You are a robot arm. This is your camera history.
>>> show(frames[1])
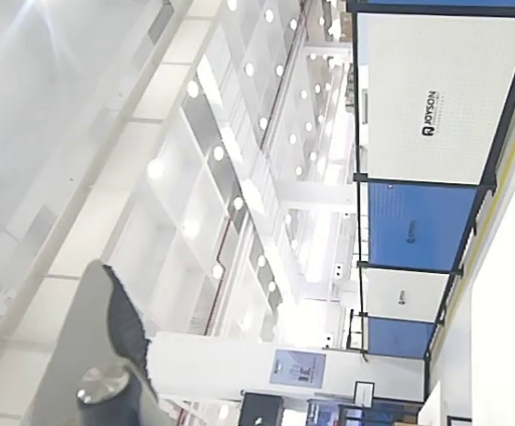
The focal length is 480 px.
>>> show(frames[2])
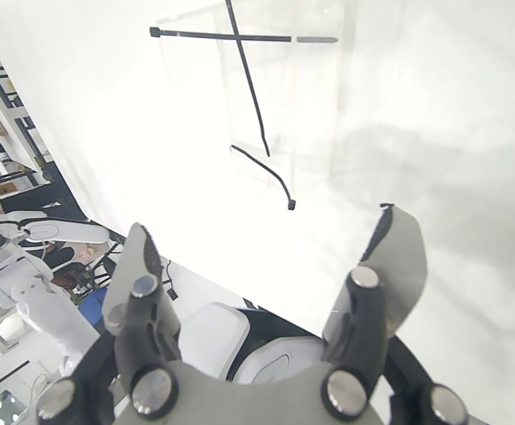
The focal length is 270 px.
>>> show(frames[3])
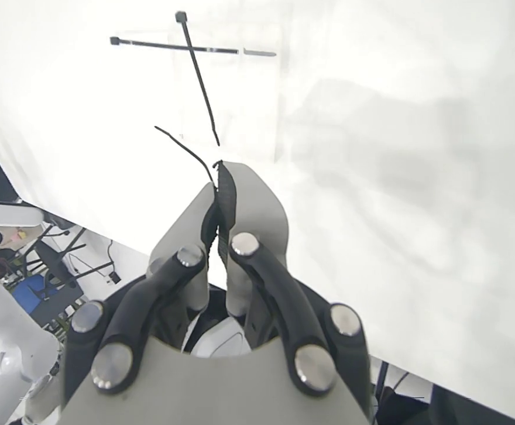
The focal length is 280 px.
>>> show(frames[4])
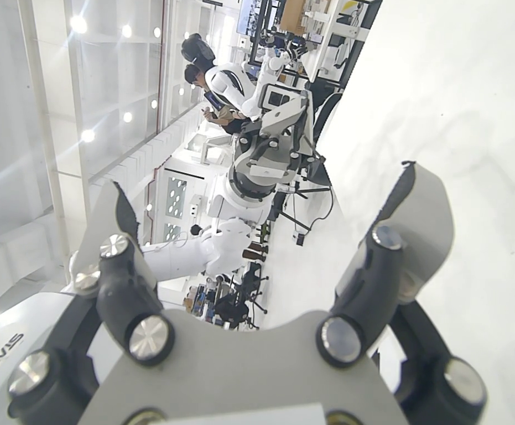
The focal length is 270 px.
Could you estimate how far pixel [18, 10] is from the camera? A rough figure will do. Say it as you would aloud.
seven feet
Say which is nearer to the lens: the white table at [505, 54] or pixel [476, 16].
the white table at [505, 54]
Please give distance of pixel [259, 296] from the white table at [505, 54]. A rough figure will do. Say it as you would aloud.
sixteen feet
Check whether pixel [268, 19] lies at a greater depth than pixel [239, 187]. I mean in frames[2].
no
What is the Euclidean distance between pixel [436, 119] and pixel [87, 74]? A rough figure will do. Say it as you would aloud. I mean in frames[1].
twelve feet
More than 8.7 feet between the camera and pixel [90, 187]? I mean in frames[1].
yes
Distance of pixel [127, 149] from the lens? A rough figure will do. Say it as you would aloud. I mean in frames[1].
seventeen feet
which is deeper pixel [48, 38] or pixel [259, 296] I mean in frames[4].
pixel [259, 296]
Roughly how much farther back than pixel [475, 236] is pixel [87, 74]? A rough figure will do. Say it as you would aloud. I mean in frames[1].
five feet
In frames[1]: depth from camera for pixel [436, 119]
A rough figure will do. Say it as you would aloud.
nine feet
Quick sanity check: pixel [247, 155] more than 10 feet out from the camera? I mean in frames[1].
yes
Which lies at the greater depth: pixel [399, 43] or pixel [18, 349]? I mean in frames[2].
pixel [18, 349]
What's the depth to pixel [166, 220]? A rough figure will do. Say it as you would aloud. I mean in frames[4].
eighteen feet
